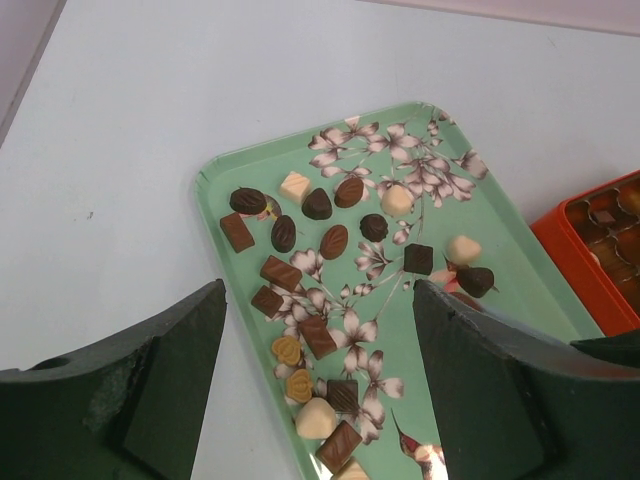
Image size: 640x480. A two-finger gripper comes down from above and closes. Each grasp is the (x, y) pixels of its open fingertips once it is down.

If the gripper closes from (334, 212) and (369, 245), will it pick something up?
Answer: No

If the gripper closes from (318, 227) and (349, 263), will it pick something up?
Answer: Yes

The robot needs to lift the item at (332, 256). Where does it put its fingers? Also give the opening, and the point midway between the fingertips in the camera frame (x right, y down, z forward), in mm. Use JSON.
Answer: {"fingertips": [[318, 229], [350, 262]], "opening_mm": 46, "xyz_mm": [10, 2, 385]}

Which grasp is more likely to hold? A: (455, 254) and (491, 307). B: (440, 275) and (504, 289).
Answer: B

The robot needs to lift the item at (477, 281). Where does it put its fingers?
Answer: [[448, 281], [497, 283]]

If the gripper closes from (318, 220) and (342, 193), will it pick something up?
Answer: No

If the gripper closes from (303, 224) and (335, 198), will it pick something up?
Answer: No

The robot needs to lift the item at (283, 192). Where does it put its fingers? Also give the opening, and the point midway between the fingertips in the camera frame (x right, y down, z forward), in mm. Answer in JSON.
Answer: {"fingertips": [[291, 211], [320, 185]], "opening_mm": 45, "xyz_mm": [-18, -46, 404]}

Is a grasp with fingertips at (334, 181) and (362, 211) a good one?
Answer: Yes

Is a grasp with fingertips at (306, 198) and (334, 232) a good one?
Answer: No

